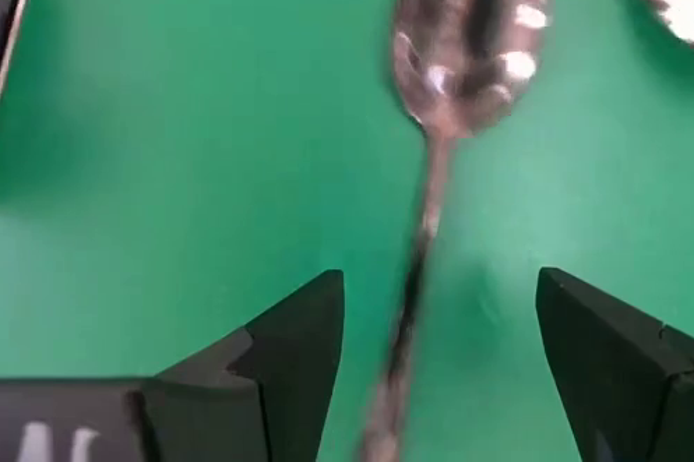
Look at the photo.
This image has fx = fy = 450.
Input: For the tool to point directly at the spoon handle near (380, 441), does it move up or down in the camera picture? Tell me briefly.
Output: Should be down.
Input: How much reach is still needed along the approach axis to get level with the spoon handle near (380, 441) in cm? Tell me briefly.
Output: Approx. 0.6 cm.
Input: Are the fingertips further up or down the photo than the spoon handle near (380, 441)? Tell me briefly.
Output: The fingertips are further up in the photo.
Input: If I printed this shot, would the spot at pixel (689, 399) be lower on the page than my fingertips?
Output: Yes.
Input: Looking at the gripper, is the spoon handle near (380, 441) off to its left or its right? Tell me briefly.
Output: Left, that's it.
